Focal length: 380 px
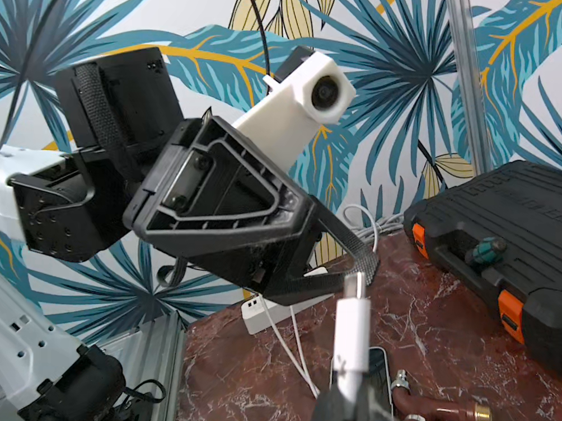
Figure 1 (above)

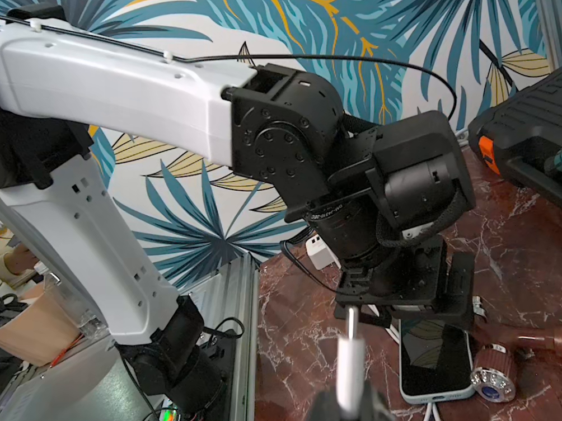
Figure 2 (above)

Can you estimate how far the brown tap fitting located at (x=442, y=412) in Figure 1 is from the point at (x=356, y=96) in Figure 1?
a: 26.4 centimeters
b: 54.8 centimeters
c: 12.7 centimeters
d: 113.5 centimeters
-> b
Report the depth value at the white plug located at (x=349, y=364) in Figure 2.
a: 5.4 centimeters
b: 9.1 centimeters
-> b
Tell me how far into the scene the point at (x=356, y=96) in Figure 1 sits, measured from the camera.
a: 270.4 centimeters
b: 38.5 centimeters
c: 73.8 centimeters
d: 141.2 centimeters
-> c
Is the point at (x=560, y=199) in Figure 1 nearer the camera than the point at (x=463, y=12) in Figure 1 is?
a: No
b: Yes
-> b
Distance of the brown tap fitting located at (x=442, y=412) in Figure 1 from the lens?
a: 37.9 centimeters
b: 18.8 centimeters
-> a
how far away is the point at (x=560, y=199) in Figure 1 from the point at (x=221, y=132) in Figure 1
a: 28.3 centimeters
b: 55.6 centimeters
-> b
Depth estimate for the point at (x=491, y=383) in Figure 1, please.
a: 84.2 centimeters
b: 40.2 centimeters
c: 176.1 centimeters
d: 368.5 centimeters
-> b
